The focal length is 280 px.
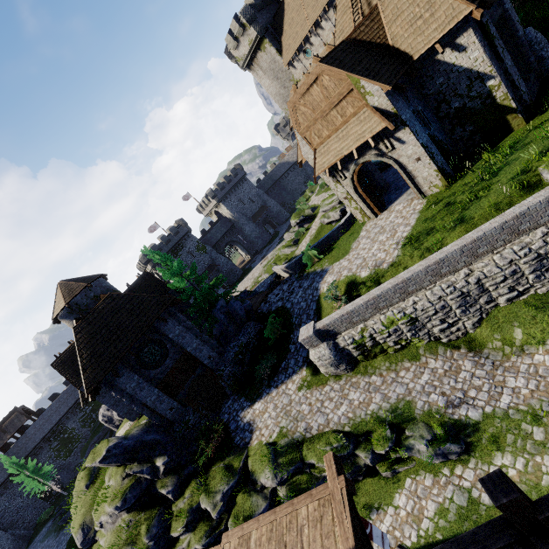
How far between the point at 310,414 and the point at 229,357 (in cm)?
760

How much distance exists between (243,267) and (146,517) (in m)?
54.4

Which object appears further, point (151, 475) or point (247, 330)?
point (247, 330)

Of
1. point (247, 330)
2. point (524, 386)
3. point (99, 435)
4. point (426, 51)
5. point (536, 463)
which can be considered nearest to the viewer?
point (536, 463)

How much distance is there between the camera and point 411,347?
13.5 m

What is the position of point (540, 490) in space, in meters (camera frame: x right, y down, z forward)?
(7.83, 6.37, 8.28)

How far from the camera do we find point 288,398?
16.0 m

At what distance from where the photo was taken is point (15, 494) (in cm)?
4275

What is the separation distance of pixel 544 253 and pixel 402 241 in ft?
17.8

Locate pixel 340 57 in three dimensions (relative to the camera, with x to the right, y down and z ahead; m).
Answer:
(3.32, -10.96, 14.04)

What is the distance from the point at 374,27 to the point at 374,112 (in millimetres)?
5032

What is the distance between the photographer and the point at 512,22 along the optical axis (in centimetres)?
1425

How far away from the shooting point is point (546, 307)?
10820 mm

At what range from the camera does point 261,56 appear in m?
39.9

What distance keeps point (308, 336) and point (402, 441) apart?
19.5 ft

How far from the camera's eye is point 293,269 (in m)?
23.8

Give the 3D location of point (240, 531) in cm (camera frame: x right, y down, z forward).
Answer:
(-88, 667, 732)

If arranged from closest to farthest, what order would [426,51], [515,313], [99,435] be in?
[515,313] < [426,51] < [99,435]

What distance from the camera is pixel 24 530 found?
42657 mm

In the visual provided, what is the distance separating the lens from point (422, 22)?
12.9m

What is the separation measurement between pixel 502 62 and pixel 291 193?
2388 inches

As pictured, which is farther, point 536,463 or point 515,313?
point 515,313
